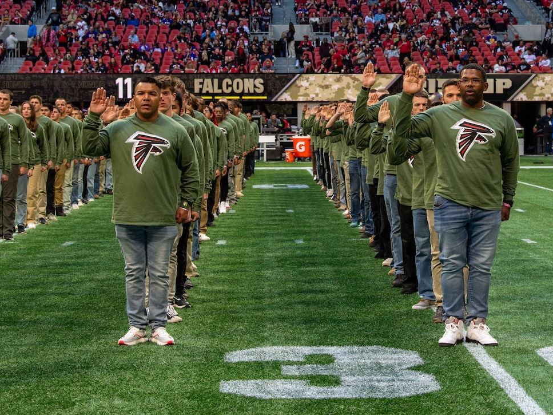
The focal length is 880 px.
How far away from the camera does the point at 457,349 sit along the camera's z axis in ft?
20.1

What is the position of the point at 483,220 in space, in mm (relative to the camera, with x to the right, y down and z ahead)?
(1450, 92, 6169)

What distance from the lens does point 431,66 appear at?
37.0 meters

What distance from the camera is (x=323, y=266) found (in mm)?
10106

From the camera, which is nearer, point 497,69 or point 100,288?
point 100,288

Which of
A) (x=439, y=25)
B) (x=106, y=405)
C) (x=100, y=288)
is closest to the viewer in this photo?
(x=106, y=405)

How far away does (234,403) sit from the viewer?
194 inches

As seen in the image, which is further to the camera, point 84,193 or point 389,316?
point 84,193

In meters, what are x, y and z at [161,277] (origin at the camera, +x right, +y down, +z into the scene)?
(-0.83, 0.51, 6.37)

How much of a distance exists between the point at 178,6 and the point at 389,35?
35.4ft

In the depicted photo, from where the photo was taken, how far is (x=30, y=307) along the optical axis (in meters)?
7.87

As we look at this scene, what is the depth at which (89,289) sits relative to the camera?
28.6 feet

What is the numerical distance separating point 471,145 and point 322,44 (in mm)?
33138

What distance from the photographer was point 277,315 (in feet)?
24.5

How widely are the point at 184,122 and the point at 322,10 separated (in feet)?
122

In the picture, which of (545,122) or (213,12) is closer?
(545,122)

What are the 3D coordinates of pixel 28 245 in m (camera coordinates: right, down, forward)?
(-3.35, 0.51, 11.97)

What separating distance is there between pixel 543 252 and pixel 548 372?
222 inches

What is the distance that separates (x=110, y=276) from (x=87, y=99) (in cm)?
2629

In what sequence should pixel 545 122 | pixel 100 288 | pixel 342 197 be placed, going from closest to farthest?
pixel 100 288, pixel 342 197, pixel 545 122

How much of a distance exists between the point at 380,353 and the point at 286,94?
1201 inches

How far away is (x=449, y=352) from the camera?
6023mm

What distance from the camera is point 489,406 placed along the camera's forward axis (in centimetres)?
483
